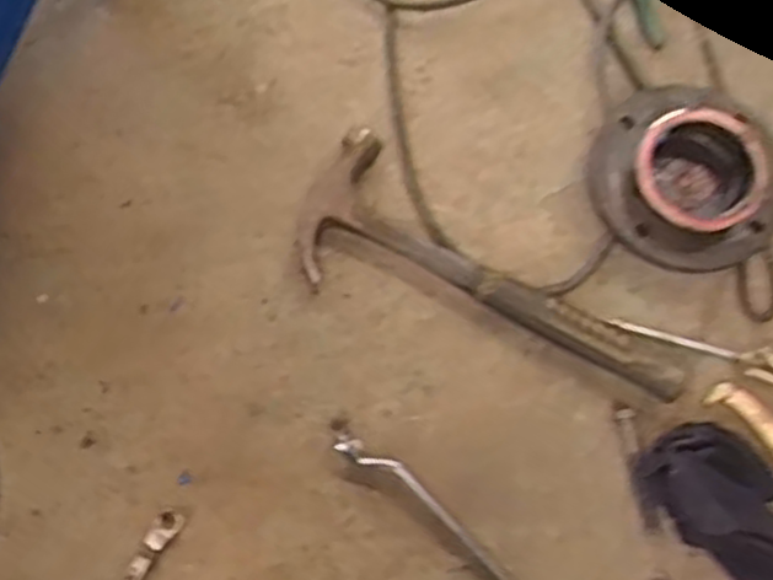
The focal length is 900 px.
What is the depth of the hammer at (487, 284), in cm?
70.1
